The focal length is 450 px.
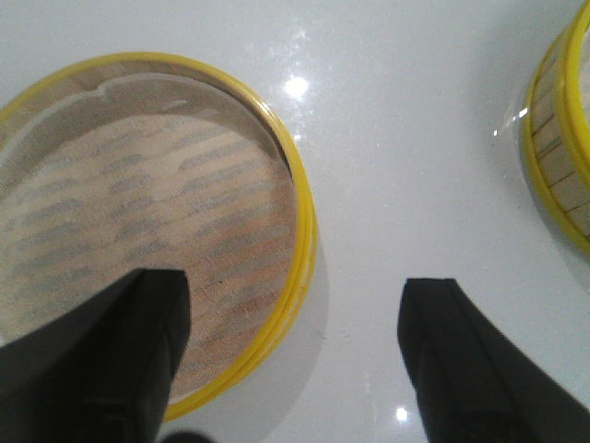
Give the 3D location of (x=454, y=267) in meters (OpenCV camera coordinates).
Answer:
(0.102, 0.043, 0.293)

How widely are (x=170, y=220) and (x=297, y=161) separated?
0.331ft

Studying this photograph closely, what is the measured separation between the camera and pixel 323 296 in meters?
0.296

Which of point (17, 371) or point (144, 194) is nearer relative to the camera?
point (17, 371)

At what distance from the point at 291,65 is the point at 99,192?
0.166 meters

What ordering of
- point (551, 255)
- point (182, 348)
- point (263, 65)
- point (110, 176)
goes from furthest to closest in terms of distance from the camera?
point (263, 65)
point (110, 176)
point (551, 255)
point (182, 348)

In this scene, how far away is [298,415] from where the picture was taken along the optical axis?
0.280 metres

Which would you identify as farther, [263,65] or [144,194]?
[263,65]

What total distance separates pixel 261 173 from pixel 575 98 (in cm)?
18.5

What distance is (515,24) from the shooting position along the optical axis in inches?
13.00

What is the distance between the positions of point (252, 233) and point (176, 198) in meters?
0.059

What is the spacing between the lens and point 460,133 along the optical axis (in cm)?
31.4

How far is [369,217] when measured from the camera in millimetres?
306

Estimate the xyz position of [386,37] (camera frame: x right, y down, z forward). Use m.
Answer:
(0.068, -0.122, 0.339)

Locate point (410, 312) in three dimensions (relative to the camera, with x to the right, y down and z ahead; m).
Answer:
(0.026, 0.025, 0.103)

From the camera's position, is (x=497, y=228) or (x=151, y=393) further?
(x=497, y=228)

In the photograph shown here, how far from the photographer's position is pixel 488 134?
31.2cm

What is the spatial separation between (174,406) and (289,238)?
0.367 feet

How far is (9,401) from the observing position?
0.202 ft

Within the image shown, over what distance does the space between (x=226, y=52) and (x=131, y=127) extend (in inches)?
3.73

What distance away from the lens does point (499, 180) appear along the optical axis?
11.94 inches

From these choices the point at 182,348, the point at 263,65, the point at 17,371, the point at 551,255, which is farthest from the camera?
the point at 263,65

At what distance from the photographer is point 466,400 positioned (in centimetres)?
7.1
